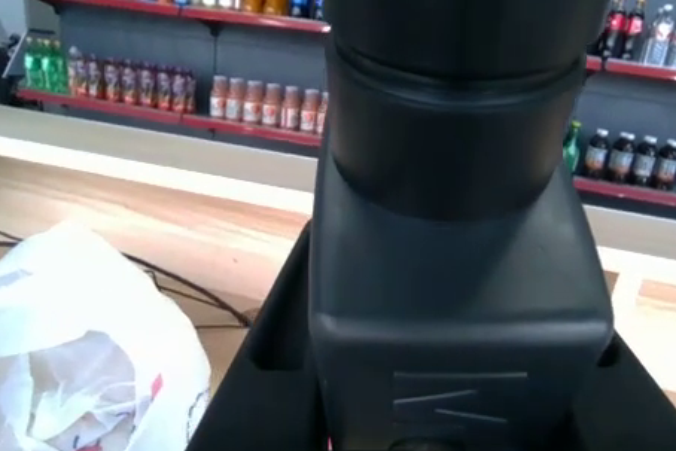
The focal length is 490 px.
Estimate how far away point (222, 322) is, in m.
0.509
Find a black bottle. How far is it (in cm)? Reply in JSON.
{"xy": [300, 11], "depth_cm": 166.2}
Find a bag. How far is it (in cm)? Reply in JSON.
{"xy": [58, 365], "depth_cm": 35.8}
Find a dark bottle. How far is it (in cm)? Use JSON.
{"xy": [643, 164], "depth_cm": 159.7}
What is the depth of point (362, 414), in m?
0.072
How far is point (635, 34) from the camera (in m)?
1.552
